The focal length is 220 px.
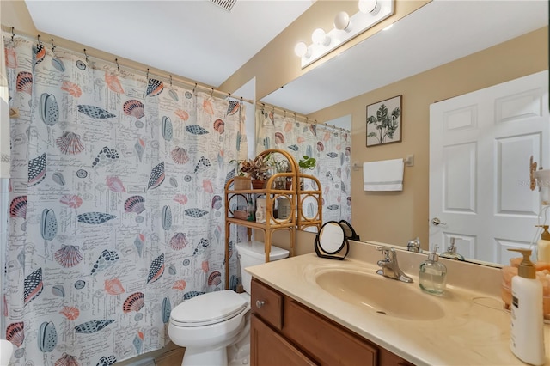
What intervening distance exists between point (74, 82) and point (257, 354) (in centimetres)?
183

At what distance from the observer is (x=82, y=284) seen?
53.4 inches

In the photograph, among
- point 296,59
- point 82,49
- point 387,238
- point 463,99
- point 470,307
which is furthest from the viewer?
point 82,49

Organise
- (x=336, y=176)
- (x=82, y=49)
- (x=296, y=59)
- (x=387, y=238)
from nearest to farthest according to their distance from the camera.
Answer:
(x=387, y=238) → (x=336, y=176) → (x=296, y=59) → (x=82, y=49)

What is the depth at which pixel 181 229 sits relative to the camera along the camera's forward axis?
1.66 metres

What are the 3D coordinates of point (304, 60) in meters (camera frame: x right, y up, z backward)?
(0.19, 0.80, -1.44)

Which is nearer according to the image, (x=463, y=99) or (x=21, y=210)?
(x=463, y=99)

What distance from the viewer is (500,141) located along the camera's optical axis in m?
0.74

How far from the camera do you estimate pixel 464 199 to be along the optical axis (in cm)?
83

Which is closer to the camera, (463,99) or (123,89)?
(463,99)

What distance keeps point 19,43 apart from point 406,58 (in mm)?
1997

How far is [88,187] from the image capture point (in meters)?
1.38

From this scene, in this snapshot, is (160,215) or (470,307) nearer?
(470,307)

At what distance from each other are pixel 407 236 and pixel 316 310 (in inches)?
22.2

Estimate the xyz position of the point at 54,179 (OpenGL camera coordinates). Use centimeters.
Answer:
(-130, 2, -130)

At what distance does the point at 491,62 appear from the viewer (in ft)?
2.51

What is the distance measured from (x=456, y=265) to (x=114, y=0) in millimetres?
2285

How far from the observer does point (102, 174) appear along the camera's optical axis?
4.68 ft

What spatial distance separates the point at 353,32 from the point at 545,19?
0.70 m

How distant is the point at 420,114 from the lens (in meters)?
0.96

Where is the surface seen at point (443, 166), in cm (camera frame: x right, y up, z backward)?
(67, 7, -88)

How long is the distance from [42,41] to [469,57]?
220 centimetres

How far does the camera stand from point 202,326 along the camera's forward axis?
49.6 inches
